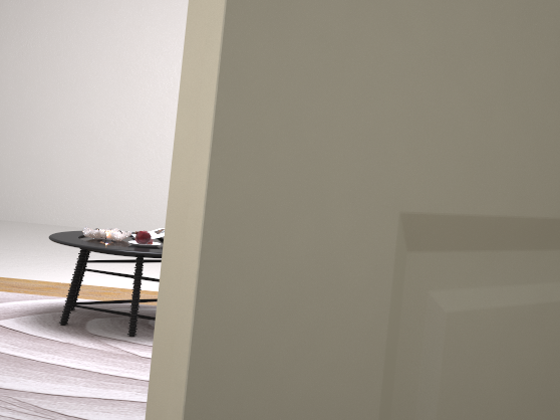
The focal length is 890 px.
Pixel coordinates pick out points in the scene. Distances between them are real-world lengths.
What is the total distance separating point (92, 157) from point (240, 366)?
381 inches

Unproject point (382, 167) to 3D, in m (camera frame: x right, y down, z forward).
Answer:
(0.05, -0.02, 0.40)

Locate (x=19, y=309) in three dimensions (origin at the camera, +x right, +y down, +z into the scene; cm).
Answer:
(-139, 53, 504)

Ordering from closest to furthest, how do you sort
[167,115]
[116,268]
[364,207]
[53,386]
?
[364,207], [53,386], [116,268], [167,115]

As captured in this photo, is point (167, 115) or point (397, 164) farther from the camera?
point (167, 115)

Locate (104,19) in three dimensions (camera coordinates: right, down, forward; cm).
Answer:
(-187, -204, 971)

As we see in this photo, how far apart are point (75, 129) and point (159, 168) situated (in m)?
0.98

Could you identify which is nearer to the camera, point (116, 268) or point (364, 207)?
point (364, 207)

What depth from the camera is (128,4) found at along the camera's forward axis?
968cm

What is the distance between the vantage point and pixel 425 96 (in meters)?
0.41

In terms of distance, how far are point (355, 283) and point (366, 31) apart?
0.11m

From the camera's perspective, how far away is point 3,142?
9.86 m

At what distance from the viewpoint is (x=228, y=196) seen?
0.34m

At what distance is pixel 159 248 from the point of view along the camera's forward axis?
4765 millimetres

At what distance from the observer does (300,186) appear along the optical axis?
0.37 metres

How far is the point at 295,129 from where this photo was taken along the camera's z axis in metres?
0.36

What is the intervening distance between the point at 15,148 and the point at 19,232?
133 centimetres

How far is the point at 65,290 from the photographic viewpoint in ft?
19.1

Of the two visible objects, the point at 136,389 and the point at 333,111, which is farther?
the point at 136,389

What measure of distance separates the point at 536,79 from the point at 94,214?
9588 mm

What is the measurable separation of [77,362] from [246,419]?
12.4ft

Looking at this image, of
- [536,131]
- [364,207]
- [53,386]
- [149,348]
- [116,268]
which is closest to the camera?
[364,207]

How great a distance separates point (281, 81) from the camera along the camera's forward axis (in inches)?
13.9
